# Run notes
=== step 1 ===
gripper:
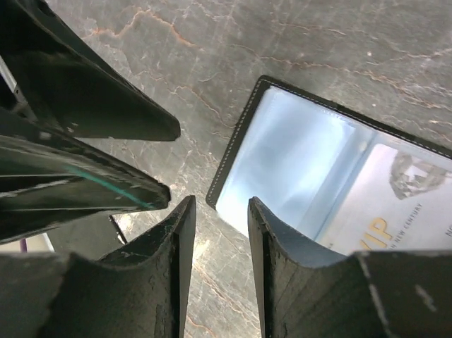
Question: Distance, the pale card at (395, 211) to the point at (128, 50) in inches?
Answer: 10.1 inches

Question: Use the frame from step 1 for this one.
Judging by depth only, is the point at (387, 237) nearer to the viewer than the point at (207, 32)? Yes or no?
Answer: Yes

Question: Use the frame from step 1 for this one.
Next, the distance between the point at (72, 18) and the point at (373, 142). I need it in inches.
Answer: 13.5 inches

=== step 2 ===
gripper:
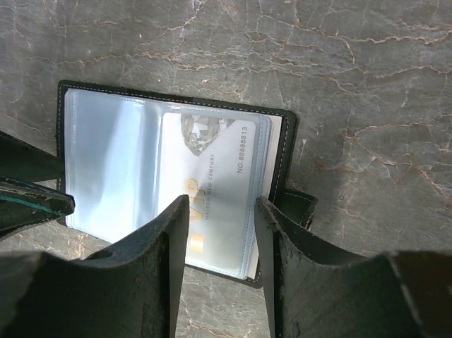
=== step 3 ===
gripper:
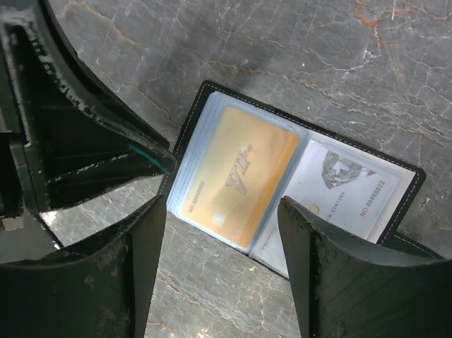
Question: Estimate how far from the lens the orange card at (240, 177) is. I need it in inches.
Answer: 7.5 inches

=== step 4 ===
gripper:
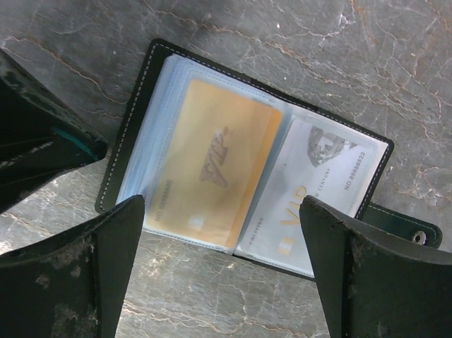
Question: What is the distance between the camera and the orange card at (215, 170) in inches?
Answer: 6.2 inches

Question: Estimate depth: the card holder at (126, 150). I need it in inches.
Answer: 6.1 inches

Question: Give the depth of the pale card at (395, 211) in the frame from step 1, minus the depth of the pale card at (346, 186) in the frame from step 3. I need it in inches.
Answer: -1.2 inches

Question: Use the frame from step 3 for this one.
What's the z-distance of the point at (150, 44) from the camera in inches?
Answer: 8.5 inches

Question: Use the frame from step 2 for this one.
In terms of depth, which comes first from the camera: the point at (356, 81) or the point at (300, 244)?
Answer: The point at (300, 244)

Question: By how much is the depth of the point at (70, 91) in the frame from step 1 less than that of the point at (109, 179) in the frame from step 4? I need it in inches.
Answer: 0.9 inches

